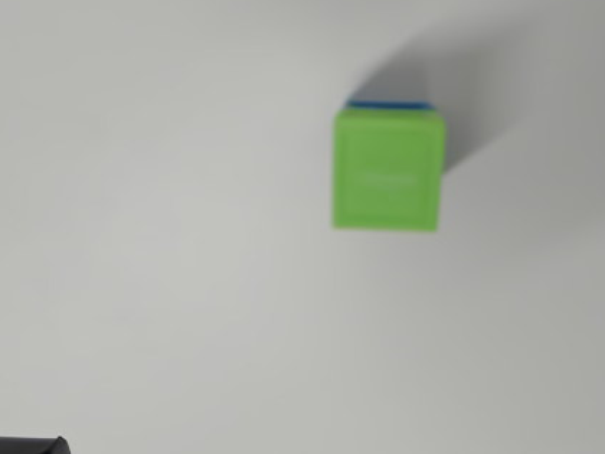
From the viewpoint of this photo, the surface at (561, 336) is 47.0 centimetres away.
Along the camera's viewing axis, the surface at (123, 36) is 45.4 centimetres out.
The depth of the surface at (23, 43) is 46.1 centimetres.
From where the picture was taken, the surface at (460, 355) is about 48.0 centimetres away.
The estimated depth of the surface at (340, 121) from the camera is 35.1 centimetres.
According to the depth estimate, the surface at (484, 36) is 43.0 centimetres from the camera.
